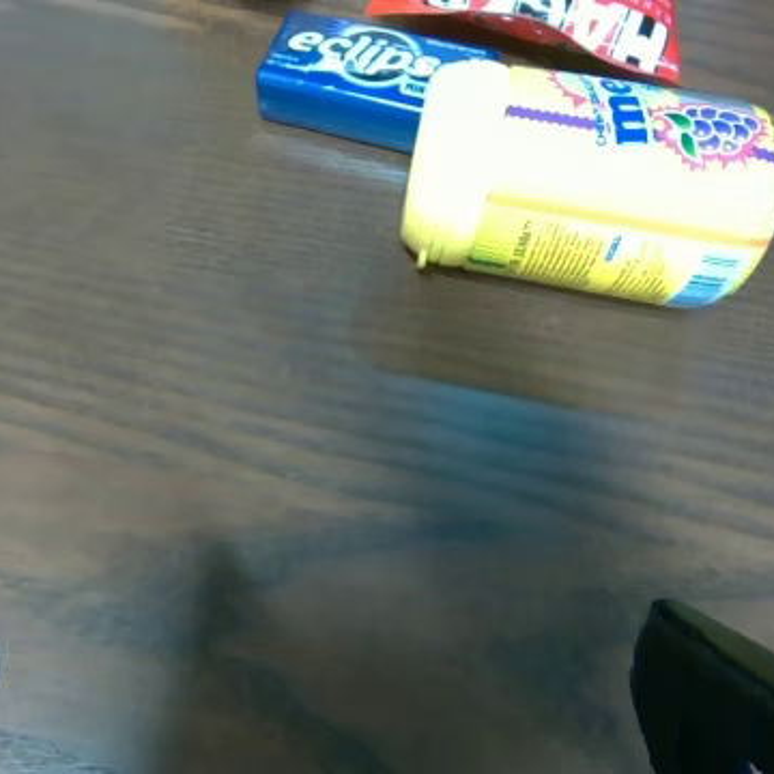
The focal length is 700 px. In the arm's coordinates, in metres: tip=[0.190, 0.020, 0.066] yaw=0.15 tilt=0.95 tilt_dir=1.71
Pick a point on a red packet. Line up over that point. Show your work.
Red packet: at (620, 31)
Where the gripper would land: (299, 689)
Offset right in the picture ≈ 0.110 m
Offset up in the picture ≈ 0.214 m
Picture right, in the arm's axes = (cos(yaw), sin(yaw)) = (cos(0.15), sin(0.15)) = (0.989, 0.149)
Picture up, in the arm's axes = (-sin(yaw), cos(yaw)) = (-0.149, 0.989)
Move = offset right × picture right + offset up × picture up = 0.110 × (0.989, 0.149) + 0.214 × (-0.149, 0.989) = (0.077, 0.228) m
Target = tip + move = (0.190, 0.020) + (0.077, 0.228) = (0.267, 0.248) m
Length of the move = √(0.077² + 0.228²) = 0.241 m
Lined up to begin with (within 0.02 m)? 0.241 ≥ 0.02, so no
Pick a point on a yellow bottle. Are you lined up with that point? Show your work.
Yellow bottle: at (596, 183)
Where the gripper would land: (299, 689)
Offset right in the picture ≈ 0.073 m
Offset up in the picture ≈ 0.113 m
Picture right, in the arm's axes = (cos(yaw), sin(yaw)) = (cos(0.15), sin(0.15)) = (0.989, 0.149)
Picture up, in the arm's axes = (-sin(yaw), cos(yaw)) = (-0.149, 0.989)
Move = offset right × picture right + offset up × picture up = 0.073 × (0.989, 0.149) + 0.113 × (-0.149, 0.989) = (0.055, 0.123) m
Target = tip + move = (0.190, 0.020) + (0.055, 0.123) = (0.245, 0.143) m
Length of the move = √(0.055² + 0.123²) = 0.135 m
Lined up (within 0.02 m)? 0.135 ≥ 0.02, so no
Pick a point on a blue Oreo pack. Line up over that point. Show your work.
Blue Oreo pack: at (342, 74)
Where the gripper would land: (299, 689)
Offset right in the picture ≈ 0.011 m
Offset up in the picture ≈ 0.184 m
Picture right, in the arm's axes = (cos(yaw), sin(yaw)) = (cos(0.15), sin(0.15)) = (0.989, 0.149)
Picture up, in the arm's axes = (-sin(yaw), cos(yaw)) = (-0.149, 0.989)
Move = offset right × picture right + offset up × picture up = 0.011 × (0.989, 0.149) + 0.184 × (-0.149, 0.989) = (-0.017, 0.184) m
Target = tip + move = (0.190, 0.020) + (-0.017, 0.184) = (0.173, 0.204) m
Length of the move = √((-0.017)² + 0.184²) = 0.185 m
Lined up to begin with (within 0.02 m)? 0.185 ≥ 0.02, so no
